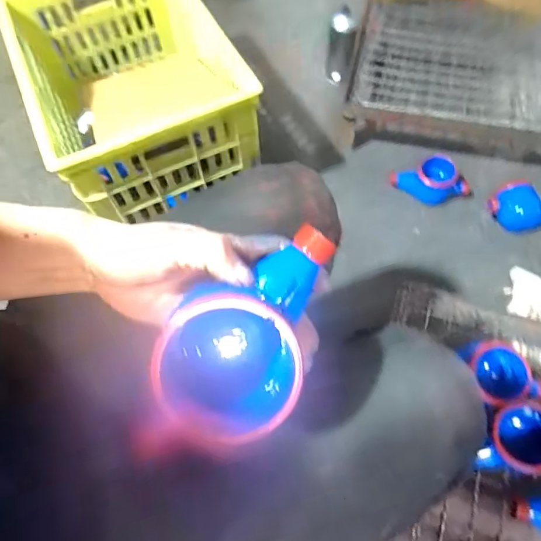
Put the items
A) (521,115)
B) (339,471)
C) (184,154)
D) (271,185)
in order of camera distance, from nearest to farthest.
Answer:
(339,471)
(271,185)
(184,154)
(521,115)

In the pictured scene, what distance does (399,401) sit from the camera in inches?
11.79

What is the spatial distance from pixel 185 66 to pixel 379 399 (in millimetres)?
989

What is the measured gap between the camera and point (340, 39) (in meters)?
1.004

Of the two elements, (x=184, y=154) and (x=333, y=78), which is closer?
(x=184, y=154)

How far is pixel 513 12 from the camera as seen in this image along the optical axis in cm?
98.6

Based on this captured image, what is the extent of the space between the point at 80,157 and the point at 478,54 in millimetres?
835

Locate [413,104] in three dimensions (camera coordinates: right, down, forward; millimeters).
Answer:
(293, -339, 894)

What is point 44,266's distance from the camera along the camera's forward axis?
0.946 feet

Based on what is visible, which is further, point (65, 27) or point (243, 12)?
point (243, 12)

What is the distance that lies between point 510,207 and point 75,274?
2.628ft

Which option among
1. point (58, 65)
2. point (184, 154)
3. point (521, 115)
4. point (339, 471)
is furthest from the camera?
point (58, 65)

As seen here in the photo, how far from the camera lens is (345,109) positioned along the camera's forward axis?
897mm

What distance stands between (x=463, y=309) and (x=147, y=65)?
881 mm

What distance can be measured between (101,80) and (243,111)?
0.506m

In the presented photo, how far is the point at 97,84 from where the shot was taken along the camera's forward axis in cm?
103.0

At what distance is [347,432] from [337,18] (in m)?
0.957

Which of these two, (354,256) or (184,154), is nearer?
(184,154)

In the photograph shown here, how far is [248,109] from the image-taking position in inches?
28.16

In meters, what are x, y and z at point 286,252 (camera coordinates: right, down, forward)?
(0.010, -0.011, 0.264)

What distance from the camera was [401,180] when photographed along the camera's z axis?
893 millimetres

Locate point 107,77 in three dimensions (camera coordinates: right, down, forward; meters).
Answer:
(-0.383, -0.453, 1.030)

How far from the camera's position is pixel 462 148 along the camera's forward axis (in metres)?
0.978
